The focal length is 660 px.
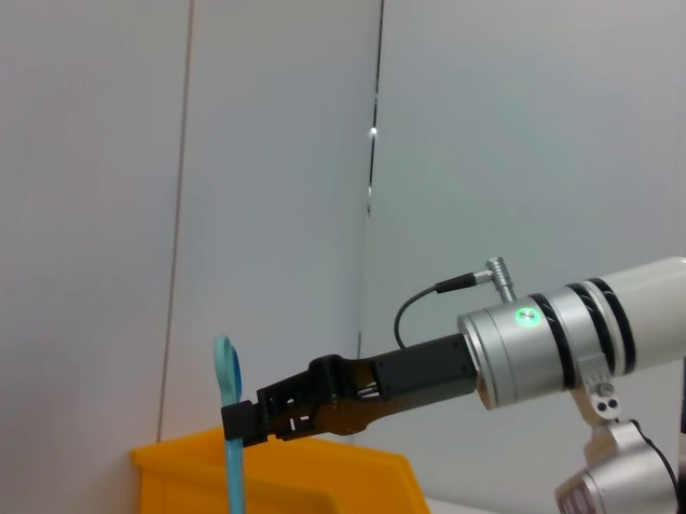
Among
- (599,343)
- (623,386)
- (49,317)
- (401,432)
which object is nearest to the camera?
(599,343)

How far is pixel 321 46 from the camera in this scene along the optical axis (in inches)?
31.06

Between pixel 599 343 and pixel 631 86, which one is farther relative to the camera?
pixel 631 86

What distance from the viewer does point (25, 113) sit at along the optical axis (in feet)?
1.402

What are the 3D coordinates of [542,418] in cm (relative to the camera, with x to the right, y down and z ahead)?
(24.8, 20.2, 82.6)

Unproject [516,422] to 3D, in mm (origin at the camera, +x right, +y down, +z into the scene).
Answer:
(219, 211, 838)

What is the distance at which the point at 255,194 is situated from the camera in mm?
670

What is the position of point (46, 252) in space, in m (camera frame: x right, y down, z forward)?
(-0.200, -0.003, 0.447)

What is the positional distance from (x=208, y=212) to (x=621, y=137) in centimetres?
51.8

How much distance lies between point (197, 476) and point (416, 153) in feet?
1.825

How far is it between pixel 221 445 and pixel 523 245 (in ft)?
1.498

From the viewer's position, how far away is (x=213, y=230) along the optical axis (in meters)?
0.610

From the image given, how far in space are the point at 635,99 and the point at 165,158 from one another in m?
0.576

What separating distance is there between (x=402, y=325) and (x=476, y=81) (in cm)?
34.4

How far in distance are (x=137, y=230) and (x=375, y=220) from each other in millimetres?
457

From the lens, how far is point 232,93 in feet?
2.066

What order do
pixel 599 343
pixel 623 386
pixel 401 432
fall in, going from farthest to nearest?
1. pixel 401 432
2. pixel 623 386
3. pixel 599 343

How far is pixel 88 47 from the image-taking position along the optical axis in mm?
472

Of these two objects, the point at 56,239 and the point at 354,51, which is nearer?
the point at 56,239

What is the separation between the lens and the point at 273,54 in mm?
691

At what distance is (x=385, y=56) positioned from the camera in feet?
3.082

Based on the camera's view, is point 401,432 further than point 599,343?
Yes

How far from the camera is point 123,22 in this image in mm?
500
